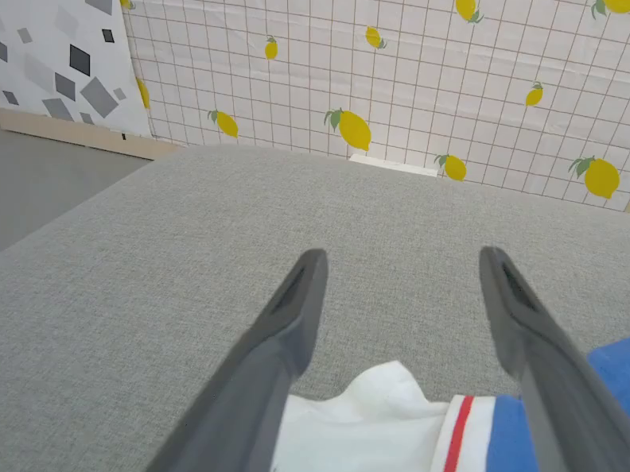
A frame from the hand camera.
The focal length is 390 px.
Operator: Checking: how far is the lemon-patterned panel @ <437, 56> from point <252, 283> (inches)?
Robot: 28.7 in
Operator: Checking: how far is point <98, 442> from point <206, 362> (inches)?
Robot: 2.3 in
Operator: Checking: how far is point <350, 406> from point <243, 448> (inches)?
Robot: 5.5 in
Operator: Checking: how far is point <620, 355> from point <142, 40> (inches)?
Robot: 45.5 in
Operator: The lemon-patterned panel @ <437, 56> is how far from the camera (inches)?
Robot: 31.2 in
Operator: Is point <142, 40> or point <243, 448> the nearer one?
Robot: point <243, 448>
